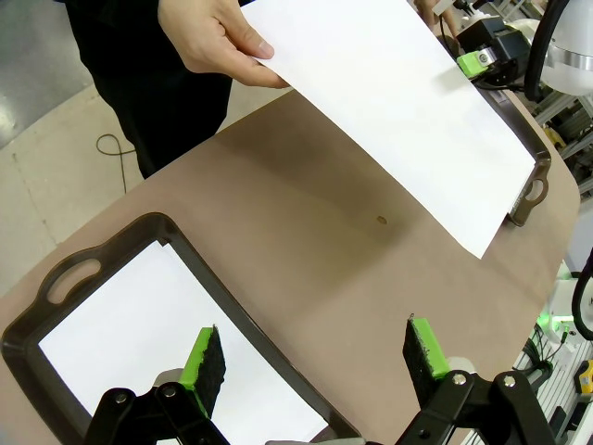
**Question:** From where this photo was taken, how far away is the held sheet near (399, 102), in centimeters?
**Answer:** Approx. 29.6 cm

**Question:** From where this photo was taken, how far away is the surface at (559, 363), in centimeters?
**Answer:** Approx. 66.2 cm

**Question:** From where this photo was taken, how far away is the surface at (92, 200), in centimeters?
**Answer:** Approx. 121.4 cm

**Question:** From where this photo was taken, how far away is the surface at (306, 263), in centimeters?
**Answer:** Approx. 42.4 cm

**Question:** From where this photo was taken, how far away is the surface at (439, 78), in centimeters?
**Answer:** Approx. 31.3 cm

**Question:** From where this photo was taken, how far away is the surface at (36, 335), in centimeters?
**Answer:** Approx. 30.5 cm

